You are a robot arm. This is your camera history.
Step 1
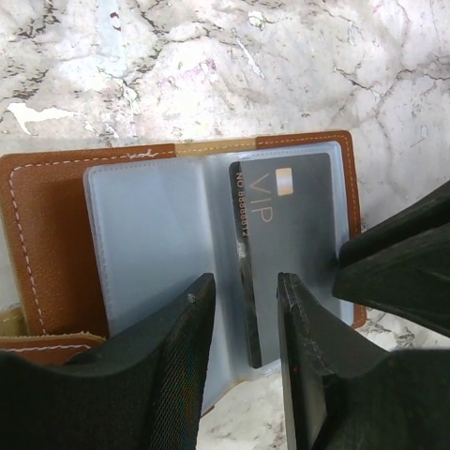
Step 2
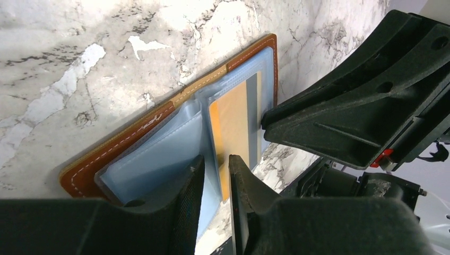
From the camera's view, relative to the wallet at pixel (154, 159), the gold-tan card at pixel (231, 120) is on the right.
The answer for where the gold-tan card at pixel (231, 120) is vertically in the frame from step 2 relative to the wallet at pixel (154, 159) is up.
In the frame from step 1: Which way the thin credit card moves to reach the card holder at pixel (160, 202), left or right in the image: left.
